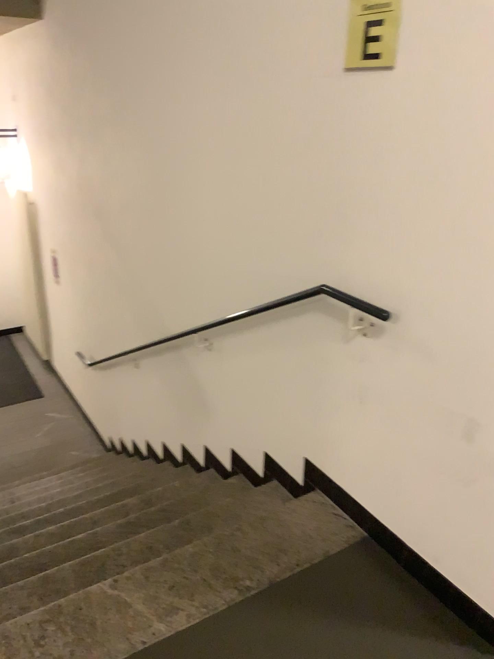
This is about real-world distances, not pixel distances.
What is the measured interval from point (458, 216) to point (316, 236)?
63 cm

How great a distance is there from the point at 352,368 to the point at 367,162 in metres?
0.71

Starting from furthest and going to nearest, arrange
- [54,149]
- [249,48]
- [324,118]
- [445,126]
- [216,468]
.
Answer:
[54,149], [216,468], [249,48], [324,118], [445,126]

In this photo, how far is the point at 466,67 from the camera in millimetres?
1381

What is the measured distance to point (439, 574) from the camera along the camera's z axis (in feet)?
5.75

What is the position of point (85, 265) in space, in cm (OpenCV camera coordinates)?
(-123, -44, 420)

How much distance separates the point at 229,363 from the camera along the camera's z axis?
2.78 m

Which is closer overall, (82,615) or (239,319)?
(82,615)

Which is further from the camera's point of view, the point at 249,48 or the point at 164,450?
the point at 164,450

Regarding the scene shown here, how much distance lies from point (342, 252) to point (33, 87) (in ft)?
12.7

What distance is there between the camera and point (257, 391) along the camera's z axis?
2582 mm

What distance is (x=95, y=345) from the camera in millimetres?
4477

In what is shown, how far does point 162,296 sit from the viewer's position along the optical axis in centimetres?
339

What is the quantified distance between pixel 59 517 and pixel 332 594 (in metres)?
1.67

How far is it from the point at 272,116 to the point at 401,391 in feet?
3.80

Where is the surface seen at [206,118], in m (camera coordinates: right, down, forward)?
(-0.19, -0.96, 2.58)

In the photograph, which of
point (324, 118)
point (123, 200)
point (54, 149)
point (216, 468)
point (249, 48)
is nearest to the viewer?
point (324, 118)

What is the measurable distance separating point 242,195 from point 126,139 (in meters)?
1.46

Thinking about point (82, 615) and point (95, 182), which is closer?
point (82, 615)

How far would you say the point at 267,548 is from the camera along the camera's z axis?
6.44ft

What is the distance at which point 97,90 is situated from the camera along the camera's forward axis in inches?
143

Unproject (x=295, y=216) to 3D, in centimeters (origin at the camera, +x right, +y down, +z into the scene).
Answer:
(19, -41, 211)

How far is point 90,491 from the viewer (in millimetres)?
3320
